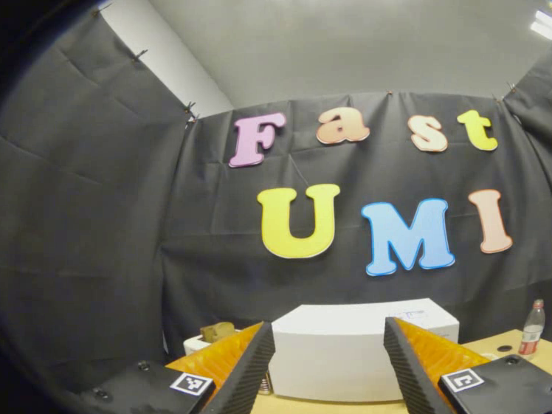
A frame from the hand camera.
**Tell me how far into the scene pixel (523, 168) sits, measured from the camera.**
66.9 centimetres.

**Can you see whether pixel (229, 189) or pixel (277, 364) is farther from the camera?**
Pixel (229, 189).

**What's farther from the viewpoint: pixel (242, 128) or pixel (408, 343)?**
Pixel (242, 128).

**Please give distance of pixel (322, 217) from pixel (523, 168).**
109.8 centimetres.

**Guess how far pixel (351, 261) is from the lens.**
83.3 centimetres.

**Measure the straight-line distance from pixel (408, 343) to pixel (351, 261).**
78.8 centimetres.

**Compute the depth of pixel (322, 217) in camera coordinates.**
93.3 centimetres.

